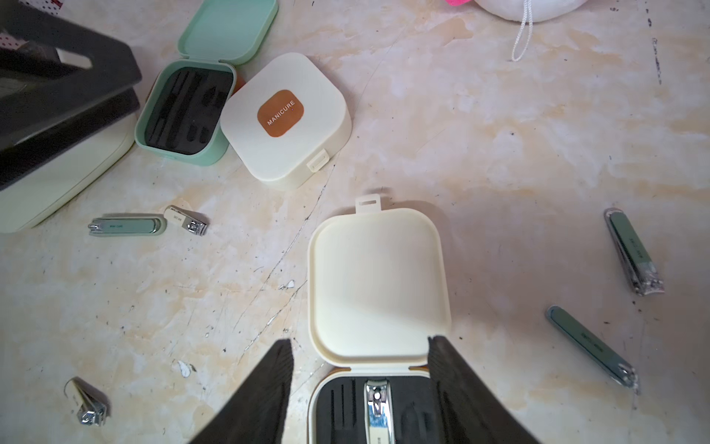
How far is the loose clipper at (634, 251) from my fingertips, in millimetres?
217 millimetres, roughly.
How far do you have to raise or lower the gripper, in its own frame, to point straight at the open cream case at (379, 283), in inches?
Go 2.0 inches down.
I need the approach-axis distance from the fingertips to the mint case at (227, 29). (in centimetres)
About 32.4 centimetres along the axis.
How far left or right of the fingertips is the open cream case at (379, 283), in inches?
Best guess: 0.7 inches right.
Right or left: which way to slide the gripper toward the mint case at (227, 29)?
Left, I think.
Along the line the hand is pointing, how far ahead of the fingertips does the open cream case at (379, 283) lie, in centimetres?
10.2 centimetres more.
